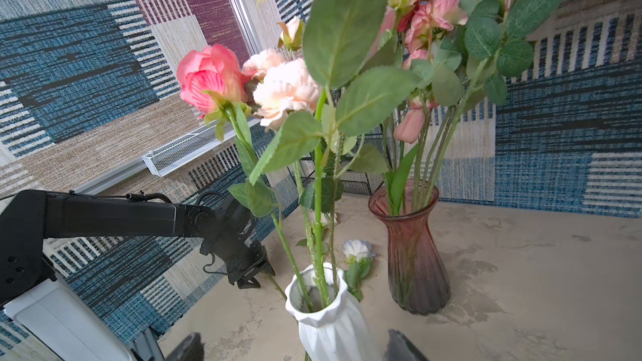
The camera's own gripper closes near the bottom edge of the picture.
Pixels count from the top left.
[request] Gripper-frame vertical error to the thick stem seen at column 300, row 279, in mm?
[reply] down 104 mm
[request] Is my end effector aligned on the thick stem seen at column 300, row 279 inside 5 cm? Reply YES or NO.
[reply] NO
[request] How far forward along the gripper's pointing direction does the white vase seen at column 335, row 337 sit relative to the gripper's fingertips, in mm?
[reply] around 104 mm
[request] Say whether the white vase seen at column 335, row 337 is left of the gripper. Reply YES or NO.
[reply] NO
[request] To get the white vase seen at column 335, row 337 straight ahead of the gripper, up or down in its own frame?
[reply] down
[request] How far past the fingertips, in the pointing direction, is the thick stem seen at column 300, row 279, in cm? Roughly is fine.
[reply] around 16 cm
